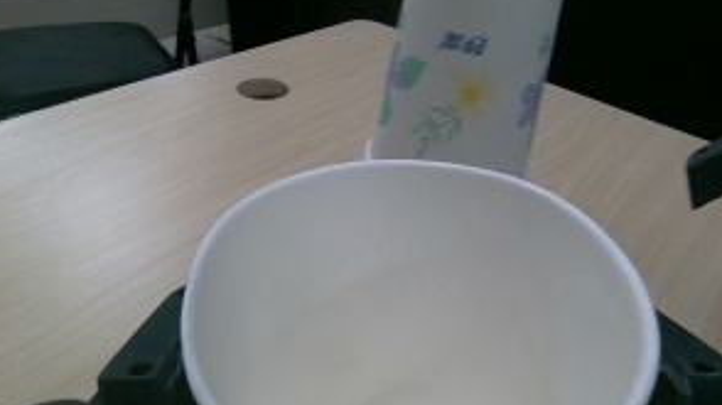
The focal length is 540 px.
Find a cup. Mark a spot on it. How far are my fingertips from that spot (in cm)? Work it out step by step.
Where the fingertips would meet: pixel (389, 313), depth ≈ 11.4 cm
Cup: pixel (413, 352), depth ≈ 11.4 cm
Ahead = object depth − fingertip depth = 11.4 − 11.4 = 0.0 cm
Right of the fingertips ≈ 0.5 cm
Down from the fingertips ≈ 0.8 cm
Total distance = √(ahead² + right² + down²) = √(0.0² + 0.5² + 0.8²) = 0.9 cm
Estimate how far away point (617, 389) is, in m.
0.069
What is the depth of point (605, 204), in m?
0.407
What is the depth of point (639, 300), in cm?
7.0
